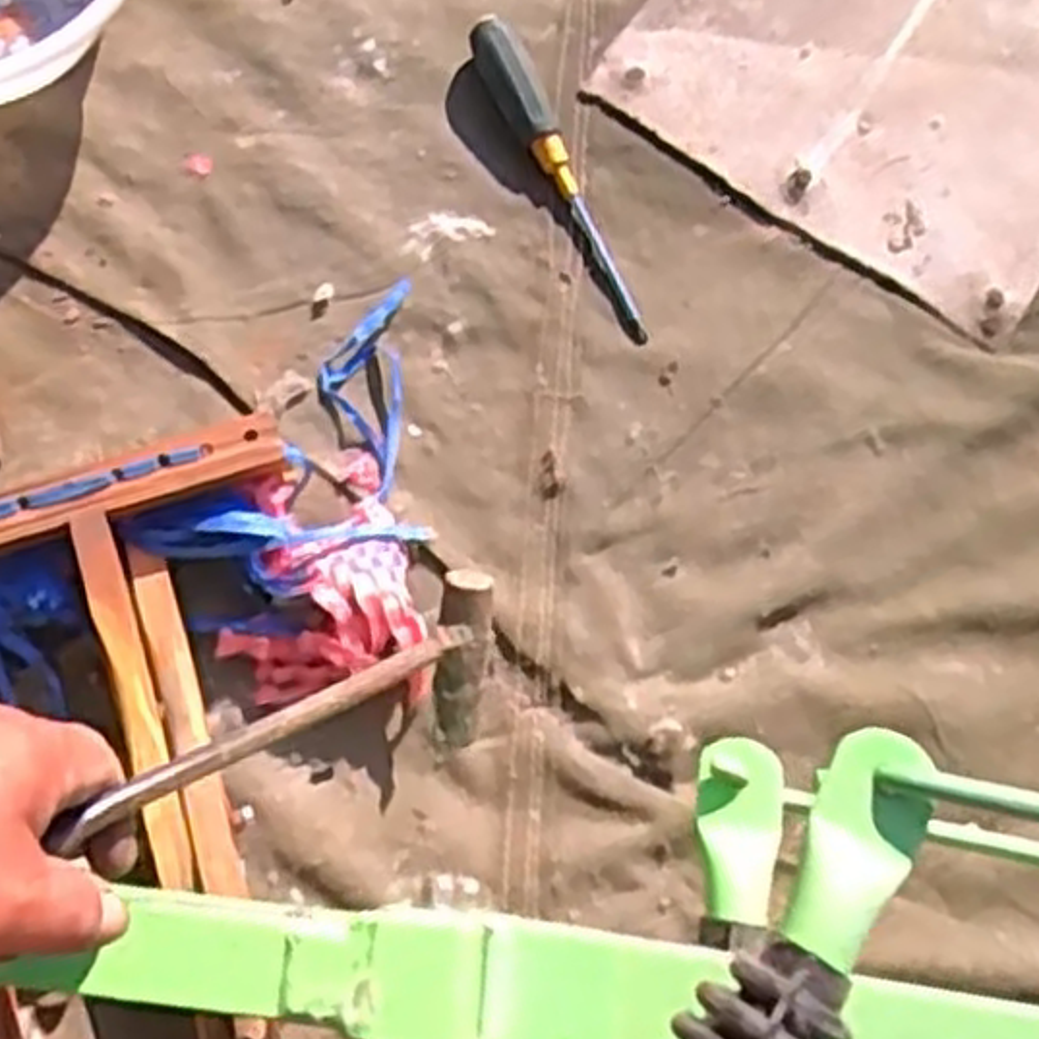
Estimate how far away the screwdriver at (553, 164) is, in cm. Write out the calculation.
Edge pixels: (479, 20), (642, 345)
Actual size across the view ~ 21.9 cm
Size in pixels = sqrt((642 - 479)**2 + (345 - 20)**2) = 364 px
Focal length ~ 1270 px
Distance from the camera = focal length * actual size / size in pixels = 1270 * 21.9 / 364 = 76.4 cm
